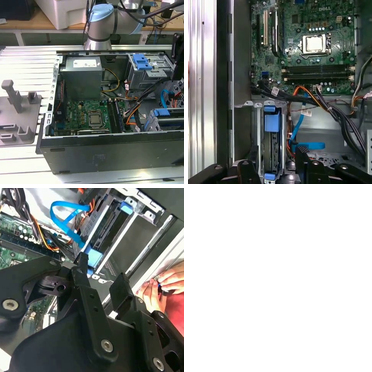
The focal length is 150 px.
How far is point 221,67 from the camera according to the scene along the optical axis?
0.233 m

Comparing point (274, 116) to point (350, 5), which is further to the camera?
point (350, 5)

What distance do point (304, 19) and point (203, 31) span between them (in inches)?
11.63

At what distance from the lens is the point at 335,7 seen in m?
0.364

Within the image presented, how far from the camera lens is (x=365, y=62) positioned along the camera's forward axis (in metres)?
0.361

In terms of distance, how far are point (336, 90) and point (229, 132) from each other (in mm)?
252

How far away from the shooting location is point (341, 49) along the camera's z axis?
14.25 inches

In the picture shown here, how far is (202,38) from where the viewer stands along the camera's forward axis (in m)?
0.436

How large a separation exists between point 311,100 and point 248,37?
0.217m

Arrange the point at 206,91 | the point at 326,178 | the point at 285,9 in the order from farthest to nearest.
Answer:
the point at 206,91 → the point at 285,9 → the point at 326,178

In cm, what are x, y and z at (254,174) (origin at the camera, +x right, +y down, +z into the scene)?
(-1.6, 5.3, 9.4)

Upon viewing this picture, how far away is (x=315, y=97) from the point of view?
314mm

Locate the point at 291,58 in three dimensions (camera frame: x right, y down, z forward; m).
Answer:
(0.027, -0.083, 0.377)

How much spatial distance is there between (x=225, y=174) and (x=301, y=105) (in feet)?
0.806

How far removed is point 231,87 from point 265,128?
84 mm

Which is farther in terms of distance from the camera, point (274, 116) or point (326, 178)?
point (274, 116)

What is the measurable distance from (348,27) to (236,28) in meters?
0.257

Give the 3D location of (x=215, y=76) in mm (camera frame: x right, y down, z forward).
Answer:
(-188, -45, 428)

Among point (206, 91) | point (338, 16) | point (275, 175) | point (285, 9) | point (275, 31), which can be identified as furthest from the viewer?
point (206, 91)

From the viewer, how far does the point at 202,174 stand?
0.305 ft

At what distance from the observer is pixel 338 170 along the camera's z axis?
0.109 meters

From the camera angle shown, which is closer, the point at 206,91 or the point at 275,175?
the point at 275,175

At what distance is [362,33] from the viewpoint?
1.119 ft
